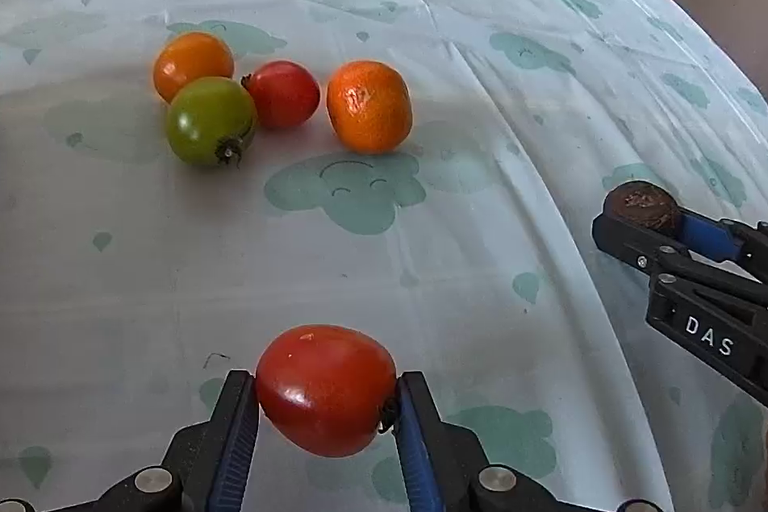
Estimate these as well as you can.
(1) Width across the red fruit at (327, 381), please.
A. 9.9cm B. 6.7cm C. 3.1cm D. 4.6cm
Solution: C. 3.1cm
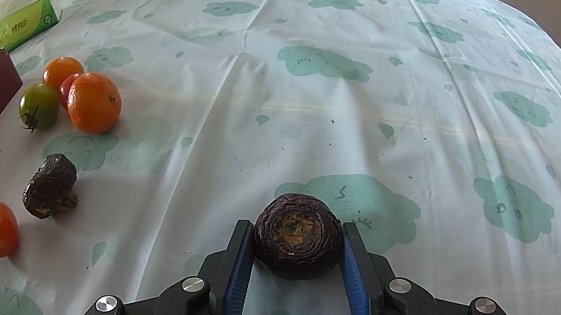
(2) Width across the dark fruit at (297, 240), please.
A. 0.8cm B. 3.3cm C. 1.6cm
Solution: B. 3.3cm
